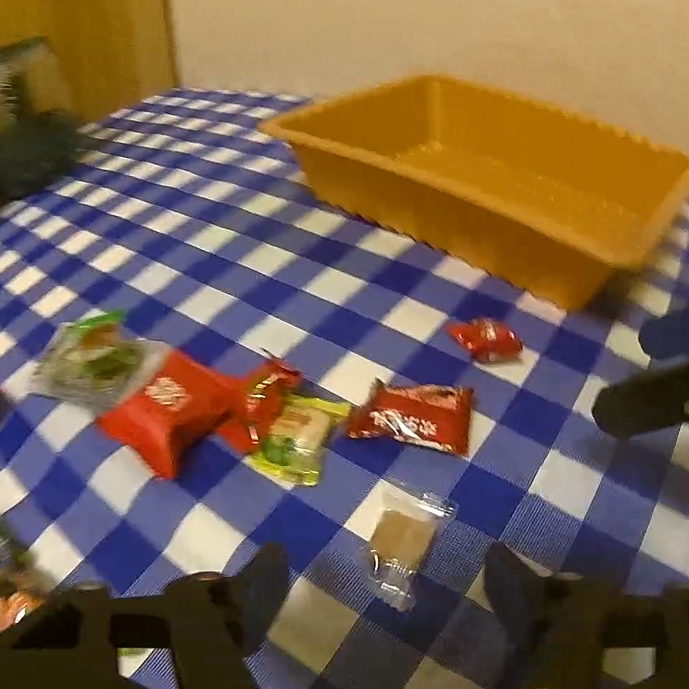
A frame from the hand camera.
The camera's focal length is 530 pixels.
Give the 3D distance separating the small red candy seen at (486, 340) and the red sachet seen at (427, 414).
roughly 5.5 centimetres

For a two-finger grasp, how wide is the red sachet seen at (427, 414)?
About 2.5 centimetres across.

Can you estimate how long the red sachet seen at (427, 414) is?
5.2 centimetres, roughly.

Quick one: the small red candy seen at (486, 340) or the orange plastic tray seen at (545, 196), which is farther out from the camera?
It would be the orange plastic tray.

